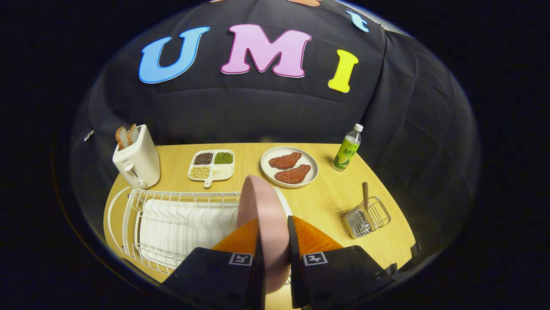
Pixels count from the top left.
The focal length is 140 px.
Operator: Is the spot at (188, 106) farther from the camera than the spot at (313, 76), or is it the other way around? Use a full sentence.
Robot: Between the spot at (188, 106) and the spot at (313, 76), the object deeper in the scene is the spot at (313, 76).
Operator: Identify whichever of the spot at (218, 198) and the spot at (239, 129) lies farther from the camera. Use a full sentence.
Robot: Comparing how far the spot at (218, 198) and the spot at (239, 129) are from the camera, the farther is the spot at (239, 129).
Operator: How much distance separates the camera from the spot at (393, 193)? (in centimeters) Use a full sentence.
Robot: Looking through the camera, the spot at (393, 193) is about 72.2cm away.
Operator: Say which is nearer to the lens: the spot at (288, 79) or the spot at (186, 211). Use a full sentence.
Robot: Of the spot at (288, 79) and the spot at (186, 211), the lower depth value goes to the spot at (186, 211).
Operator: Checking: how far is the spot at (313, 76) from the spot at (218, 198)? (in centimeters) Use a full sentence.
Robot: The vector from the spot at (313, 76) to the spot at (218, 198) has a length of 64.9cm.
